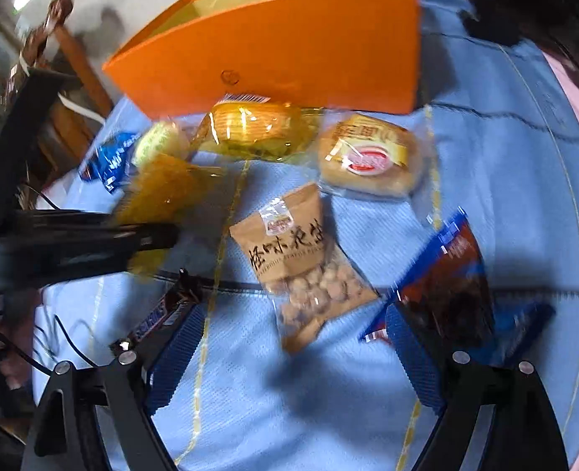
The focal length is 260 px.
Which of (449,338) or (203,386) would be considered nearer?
(449,338)

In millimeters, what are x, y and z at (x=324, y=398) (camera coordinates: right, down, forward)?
(22, 103, 138)

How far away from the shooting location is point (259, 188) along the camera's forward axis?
0.207 m

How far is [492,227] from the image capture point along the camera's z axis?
0.142m

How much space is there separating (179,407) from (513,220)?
0.973ft

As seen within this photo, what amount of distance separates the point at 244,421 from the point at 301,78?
10.59 inches

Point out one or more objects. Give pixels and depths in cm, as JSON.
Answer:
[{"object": "peanut bag", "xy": [303, 259], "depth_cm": 14.9}, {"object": "dark blue cookie pack", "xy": [454, 280], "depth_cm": 11.2}]

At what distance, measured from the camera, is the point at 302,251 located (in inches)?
5.94

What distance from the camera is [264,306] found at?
0.562 feet

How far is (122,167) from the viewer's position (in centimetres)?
24.0

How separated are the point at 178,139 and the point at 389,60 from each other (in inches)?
7.67

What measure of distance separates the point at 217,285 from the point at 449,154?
0.685 ft

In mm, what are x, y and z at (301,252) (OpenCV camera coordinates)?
(7, 10, 151)

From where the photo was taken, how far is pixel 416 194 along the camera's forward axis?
16.8 cm

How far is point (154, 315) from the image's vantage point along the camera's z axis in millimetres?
174

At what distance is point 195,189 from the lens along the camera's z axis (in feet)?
0.671

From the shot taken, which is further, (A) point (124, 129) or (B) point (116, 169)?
(A) point (124, 129)

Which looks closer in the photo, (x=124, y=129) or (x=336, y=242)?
(x=336, y=242)
